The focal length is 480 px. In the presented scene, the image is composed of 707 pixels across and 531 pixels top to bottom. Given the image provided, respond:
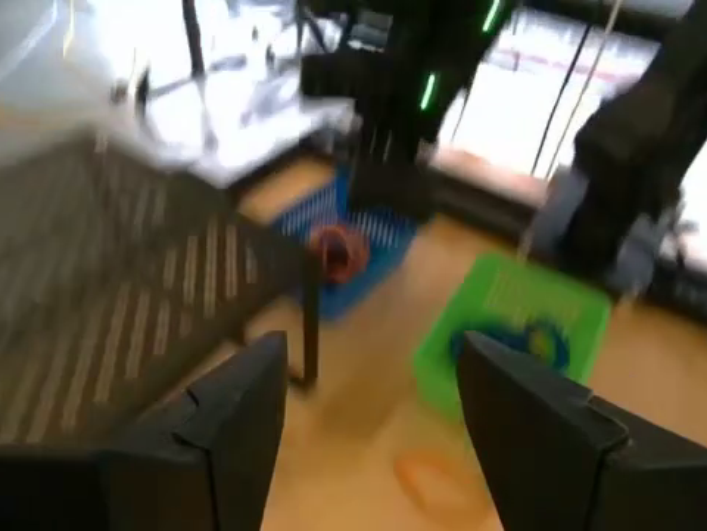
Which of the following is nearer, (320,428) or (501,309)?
(320,428)

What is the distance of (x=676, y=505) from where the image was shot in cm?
4.9

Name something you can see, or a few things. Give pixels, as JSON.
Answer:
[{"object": "blue basket", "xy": [360, 292]}]

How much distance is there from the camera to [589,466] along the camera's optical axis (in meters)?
0.06

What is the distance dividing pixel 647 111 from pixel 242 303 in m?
0.37

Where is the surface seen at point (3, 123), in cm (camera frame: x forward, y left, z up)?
(223.6, 172.1, 70.0)

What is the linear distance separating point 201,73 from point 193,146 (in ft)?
2.74

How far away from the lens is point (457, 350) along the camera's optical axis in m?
0.41

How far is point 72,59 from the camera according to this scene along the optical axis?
2805 millimetres

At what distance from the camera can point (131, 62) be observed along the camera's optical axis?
2820 millimetres

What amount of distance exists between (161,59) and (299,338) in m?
3.02

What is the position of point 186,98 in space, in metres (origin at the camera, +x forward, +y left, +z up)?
(2.566, 0.919, 0.917)

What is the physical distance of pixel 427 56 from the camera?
307 mm

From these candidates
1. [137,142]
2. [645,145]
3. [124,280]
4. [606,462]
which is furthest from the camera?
[137,142]

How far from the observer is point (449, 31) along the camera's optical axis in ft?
0.97

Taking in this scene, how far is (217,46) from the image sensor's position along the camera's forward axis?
10.155 ft

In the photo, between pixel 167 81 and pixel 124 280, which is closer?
pixel 124 280

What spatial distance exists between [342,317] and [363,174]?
17.0 cm
